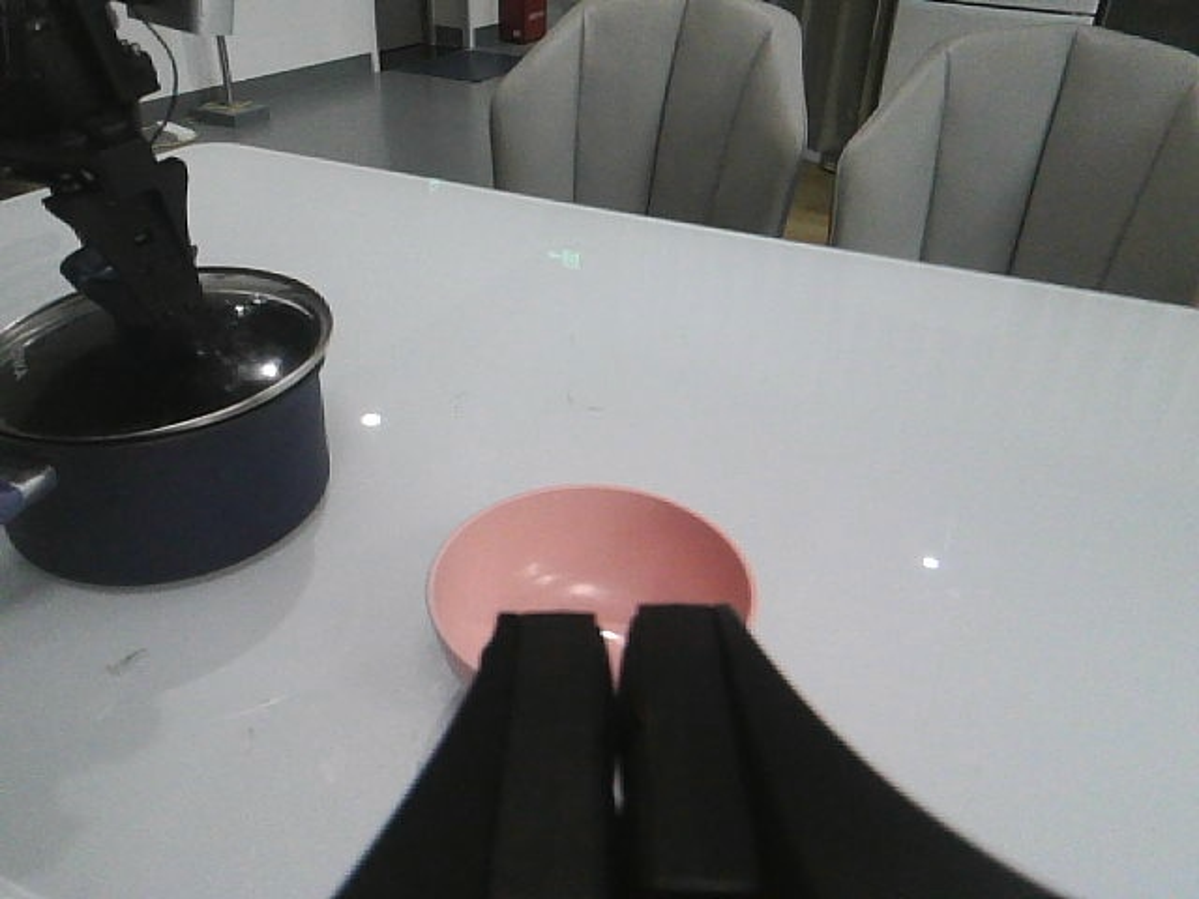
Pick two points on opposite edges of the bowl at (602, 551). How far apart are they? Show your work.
Physical span ~ 13.3 cm
Edges: (427, 584), (749, 572)
Apparent span = sqrt((749 - 427)**2 + (584 - 572)**2) = 322 px
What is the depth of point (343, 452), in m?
0.56
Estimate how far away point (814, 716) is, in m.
0.09
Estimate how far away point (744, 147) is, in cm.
129.2
